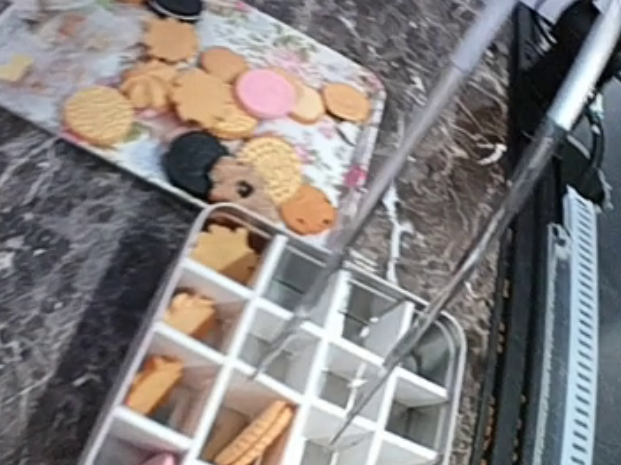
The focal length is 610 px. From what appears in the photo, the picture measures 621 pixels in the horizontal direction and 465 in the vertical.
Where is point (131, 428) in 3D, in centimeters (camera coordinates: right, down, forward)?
(-8.3, 9.3, 26.5)

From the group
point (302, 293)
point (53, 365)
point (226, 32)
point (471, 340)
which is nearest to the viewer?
point (53, 365)

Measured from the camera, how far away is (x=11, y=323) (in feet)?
0.999

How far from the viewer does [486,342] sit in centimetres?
45.1

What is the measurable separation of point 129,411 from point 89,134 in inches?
7.42

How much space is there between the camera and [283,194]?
40.7cm

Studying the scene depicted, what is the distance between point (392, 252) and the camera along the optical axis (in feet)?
1.482

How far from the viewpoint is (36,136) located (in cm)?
36.7

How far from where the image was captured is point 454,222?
499 millimetres

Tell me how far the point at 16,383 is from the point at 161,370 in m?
0.082

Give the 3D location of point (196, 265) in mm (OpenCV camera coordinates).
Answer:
(-60, 17, 317)

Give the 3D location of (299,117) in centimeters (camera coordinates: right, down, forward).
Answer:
(-0.9, -9.0, 46.8)

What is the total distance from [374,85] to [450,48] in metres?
0.171

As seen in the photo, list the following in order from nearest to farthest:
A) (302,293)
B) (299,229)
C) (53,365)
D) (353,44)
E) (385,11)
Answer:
(53,365)
(302,293)
(299,229)
(353,44)
(385,11)

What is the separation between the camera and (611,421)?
0.470 meters

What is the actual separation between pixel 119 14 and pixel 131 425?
0.322m

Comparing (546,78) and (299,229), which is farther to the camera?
(546,78)

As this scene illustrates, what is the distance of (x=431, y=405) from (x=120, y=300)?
0.641 ft

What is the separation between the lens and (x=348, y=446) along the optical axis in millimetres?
321

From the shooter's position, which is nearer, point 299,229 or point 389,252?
point 299,229

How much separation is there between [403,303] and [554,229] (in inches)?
10.36

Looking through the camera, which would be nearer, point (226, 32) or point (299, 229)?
point (299, 229)

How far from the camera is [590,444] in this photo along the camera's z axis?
1.467 ft
